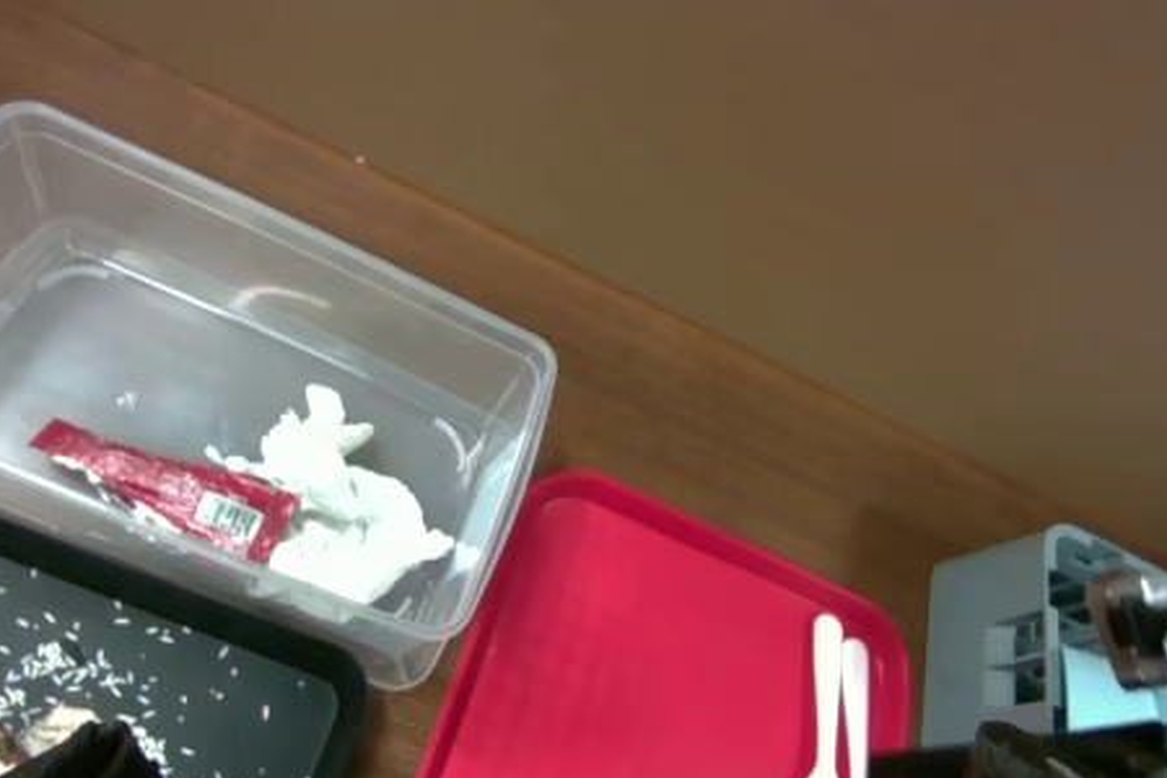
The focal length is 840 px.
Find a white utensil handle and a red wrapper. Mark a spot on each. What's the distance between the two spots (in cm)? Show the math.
White utensil handle: pixel (828, 631), depth: about 57.4 cm
Red wrapper: pixel (216, 504), depth: about 44.3 cm
Gap across the image: about 37.6 cm
Depth gap = 57.4 - 44.3 = 13.1 cm
Straight-line distance = sqrt(gap across the image^2 + depth gap^2) = sqrt(37.6^2 + 13.1^2) = 39.8 cm
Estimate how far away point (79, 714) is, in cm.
41.0
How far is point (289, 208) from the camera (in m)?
0.576
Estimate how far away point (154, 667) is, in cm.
43.1
